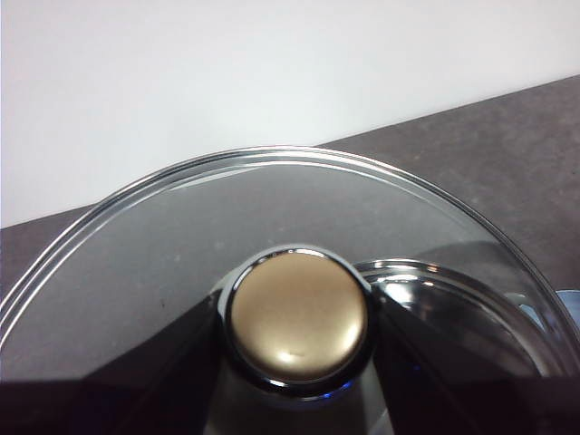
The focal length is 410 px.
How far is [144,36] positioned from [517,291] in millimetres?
639

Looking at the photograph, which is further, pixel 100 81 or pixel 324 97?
pixel 324 97

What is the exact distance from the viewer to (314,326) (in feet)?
0.33

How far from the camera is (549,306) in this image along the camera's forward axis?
0.546ft

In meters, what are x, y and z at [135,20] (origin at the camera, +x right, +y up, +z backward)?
(-0.239, 0.293, -0.612)

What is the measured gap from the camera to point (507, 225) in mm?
634

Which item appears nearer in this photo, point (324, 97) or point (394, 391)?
point (394, 391)

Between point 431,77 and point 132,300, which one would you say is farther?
point 431,77

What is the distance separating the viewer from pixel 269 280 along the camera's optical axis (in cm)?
11.0

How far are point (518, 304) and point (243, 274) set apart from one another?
0.12 m

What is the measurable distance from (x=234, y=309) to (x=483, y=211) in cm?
64.1

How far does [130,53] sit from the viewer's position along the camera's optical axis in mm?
636

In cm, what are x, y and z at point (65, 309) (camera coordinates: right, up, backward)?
(-9.8, -3.9, -17.5)

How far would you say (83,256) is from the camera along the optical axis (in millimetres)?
183

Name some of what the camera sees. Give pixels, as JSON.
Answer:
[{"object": "glass lid", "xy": [163, 264]}]

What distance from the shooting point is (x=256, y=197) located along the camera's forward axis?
0.20 m

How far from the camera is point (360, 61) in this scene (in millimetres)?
780
